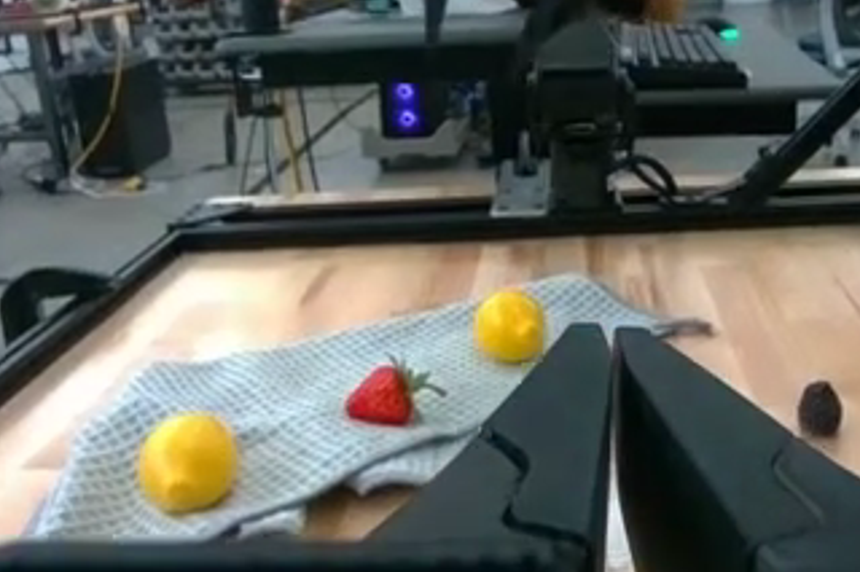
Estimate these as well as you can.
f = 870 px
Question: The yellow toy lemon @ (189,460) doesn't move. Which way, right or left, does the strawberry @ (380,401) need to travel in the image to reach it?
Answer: left

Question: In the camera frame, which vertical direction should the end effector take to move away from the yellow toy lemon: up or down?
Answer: up

